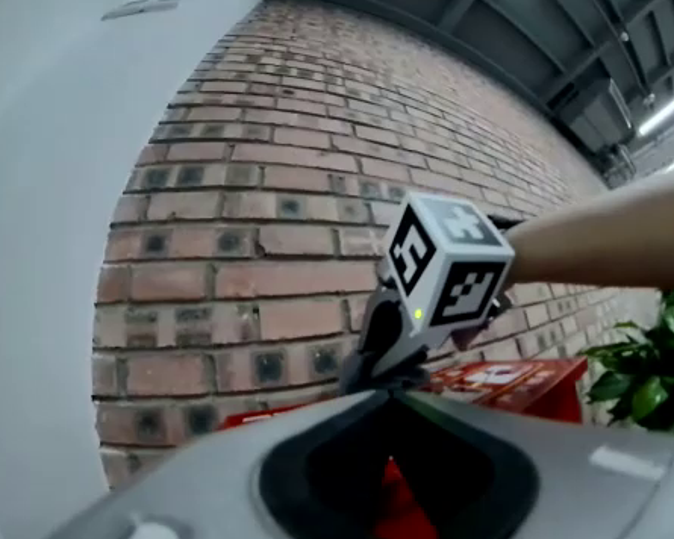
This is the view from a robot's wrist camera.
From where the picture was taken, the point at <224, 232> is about 12.9 in away.
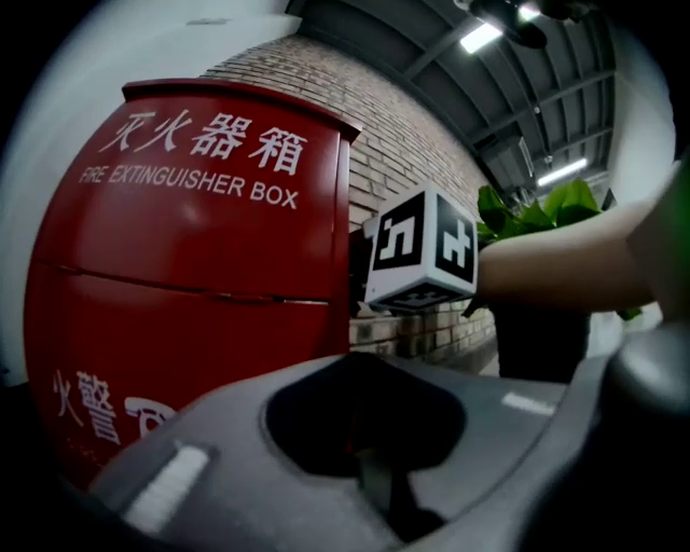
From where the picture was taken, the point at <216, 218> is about 3.7 in away.
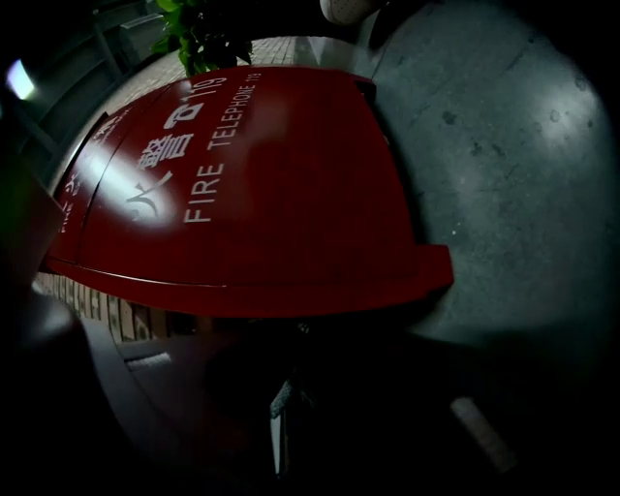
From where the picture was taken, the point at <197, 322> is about 8.7 in away.
